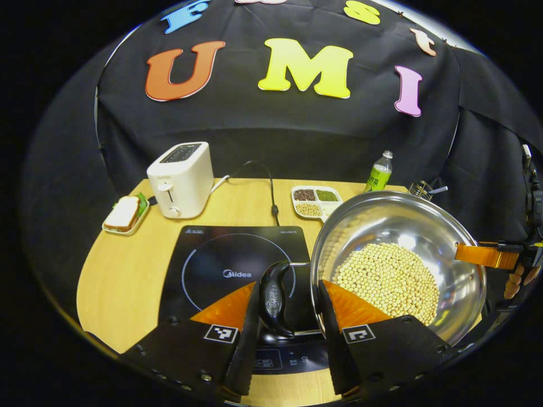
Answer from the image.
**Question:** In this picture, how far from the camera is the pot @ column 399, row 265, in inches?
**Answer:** 6.9 inches

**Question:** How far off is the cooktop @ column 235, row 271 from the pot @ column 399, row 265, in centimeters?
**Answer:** 24.8 centimeters

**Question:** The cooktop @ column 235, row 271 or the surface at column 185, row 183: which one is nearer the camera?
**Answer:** the cooktop @ column 235, row 271

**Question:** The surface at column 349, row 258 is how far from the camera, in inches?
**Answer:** 7.5 inches

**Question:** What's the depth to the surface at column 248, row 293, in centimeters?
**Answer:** 11.6 centimeters

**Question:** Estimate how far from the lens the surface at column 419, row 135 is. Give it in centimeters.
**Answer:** 57.0 centimeters

